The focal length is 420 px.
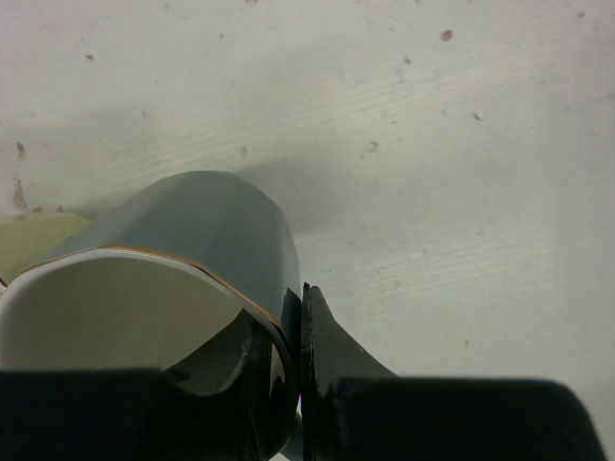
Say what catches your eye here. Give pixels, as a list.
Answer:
- grey cup (208, 227)

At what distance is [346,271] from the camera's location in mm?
256

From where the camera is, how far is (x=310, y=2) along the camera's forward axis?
0.228 m

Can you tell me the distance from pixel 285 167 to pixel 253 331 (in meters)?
0.157

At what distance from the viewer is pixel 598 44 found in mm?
224

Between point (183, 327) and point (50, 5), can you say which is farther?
point (50, 5)

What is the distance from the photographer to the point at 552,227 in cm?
24.4

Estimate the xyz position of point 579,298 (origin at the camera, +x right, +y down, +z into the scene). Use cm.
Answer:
(16.7, 4.2, 25.1)

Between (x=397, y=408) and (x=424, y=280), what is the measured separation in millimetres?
229

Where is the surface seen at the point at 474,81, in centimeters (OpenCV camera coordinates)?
(9.3, -8.3, 23.1)

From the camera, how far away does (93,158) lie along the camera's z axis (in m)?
0.251

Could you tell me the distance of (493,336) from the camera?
259 mm

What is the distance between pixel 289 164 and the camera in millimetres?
245

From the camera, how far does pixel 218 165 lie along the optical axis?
9.75 inches

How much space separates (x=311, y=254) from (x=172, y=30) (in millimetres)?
150

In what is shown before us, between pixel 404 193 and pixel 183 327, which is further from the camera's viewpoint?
pixel 404 193

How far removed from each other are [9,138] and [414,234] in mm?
252

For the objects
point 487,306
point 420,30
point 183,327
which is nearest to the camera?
point 183,327
